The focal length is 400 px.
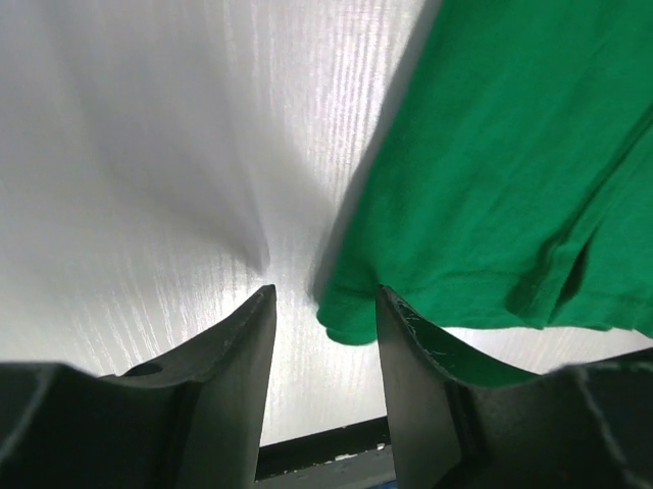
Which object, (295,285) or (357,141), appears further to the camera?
(295,285)

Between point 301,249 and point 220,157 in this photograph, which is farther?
point 301,249

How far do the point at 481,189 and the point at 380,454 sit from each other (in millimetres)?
186

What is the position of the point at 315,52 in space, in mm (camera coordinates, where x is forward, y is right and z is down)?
(108, -4, -53)

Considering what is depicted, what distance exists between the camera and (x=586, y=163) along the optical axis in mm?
145

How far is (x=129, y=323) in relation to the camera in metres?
0.143

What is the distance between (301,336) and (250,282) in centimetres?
3.9

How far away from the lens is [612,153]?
146mm

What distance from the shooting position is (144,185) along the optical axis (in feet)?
0.382

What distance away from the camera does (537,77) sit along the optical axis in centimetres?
12.0

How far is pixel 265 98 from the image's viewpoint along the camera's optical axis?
0.112 m

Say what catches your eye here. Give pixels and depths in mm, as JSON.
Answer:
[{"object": "green shirt", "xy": [510, 153], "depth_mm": 134}]

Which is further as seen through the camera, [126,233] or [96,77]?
[126,233]

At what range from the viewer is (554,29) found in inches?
4.39

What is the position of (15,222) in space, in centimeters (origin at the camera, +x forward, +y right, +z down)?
(11.2, -9.1, -0.7)

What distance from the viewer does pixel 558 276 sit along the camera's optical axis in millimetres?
169

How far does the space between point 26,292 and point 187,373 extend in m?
0.092

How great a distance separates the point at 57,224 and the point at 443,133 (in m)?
0.119
